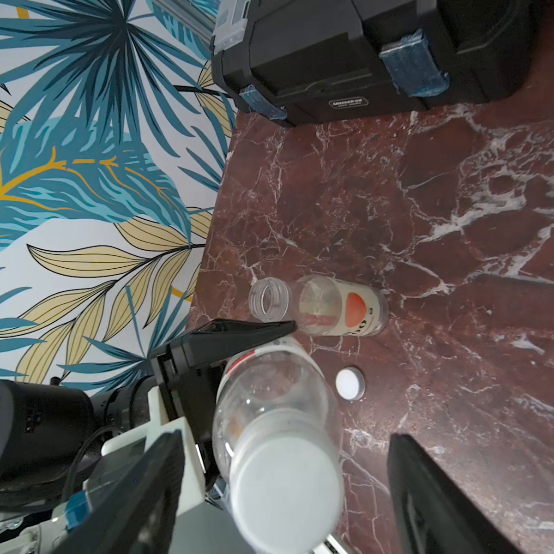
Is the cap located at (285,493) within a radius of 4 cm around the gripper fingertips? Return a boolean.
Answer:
True
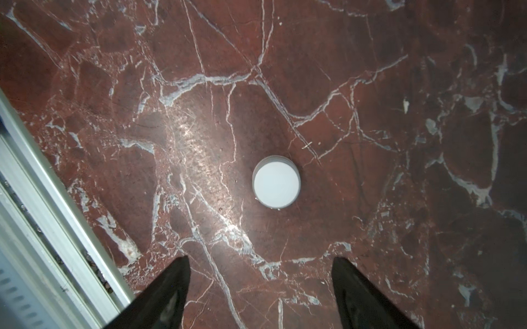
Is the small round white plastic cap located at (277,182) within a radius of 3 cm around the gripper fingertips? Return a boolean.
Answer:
False
